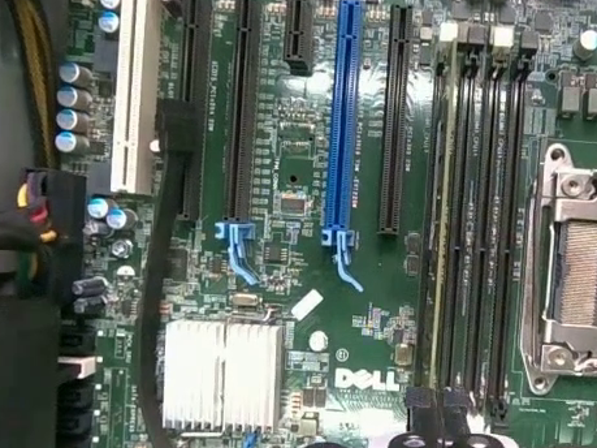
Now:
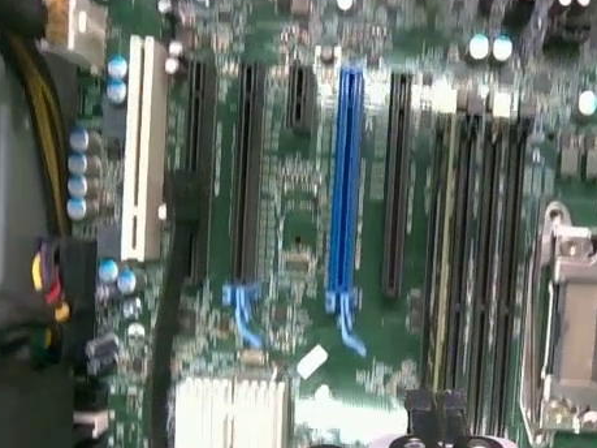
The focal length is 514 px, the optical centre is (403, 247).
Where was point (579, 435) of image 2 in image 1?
[581, 379]
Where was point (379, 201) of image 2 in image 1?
[377, 139]
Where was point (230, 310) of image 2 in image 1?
[223, 249]
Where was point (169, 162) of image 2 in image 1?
[162, 96]
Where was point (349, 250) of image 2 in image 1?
[346, 189]
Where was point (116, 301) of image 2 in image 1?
[105, 241]
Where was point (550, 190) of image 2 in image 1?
[551, 130]
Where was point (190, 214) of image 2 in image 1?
[184, 145]
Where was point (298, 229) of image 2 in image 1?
[294, 168]
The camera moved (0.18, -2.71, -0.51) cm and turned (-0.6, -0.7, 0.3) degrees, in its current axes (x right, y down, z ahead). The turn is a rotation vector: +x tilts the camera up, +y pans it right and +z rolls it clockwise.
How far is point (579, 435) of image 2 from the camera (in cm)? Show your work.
Match in image 1: (581, 379)
Lens distortion: small
Without the rotation = (581, 379) rotated by (0.6, 0.7, -0.3) degrees = (588, 373)
Parallax in y = 373 - 435 = -62 px
Pixels from centre = 373 - 247 = 126 px
Depth = (focal length * move down - pixels from centre * move ahead) / parallax = (514 * (-2.71) - 126 * (-0.51)) / (-62) = (-1392.94 - (-64.26)) / (-62) = -1328.68 / (-62) = 21.4 cm
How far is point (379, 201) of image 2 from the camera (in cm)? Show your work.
Match in image 1: (377, 139)
Lens distortion: small
Without the rotation = (377, 139) rotated by (0.6, 0.7, -0.3) degrees = (383, 134)
Parallax in y = 134 - 201 = -67 px
Pixels from centre = 134 - 247 = -113 px
Depth = (focal length * move down - pixels from centre * move ahead) / parallax = (514 * (-2.71) - (-113) * (-0.51)) / (-67) = (-1392.94 - 57.63) / (-67) = -1450.57 / (-67) = 21.7 cm
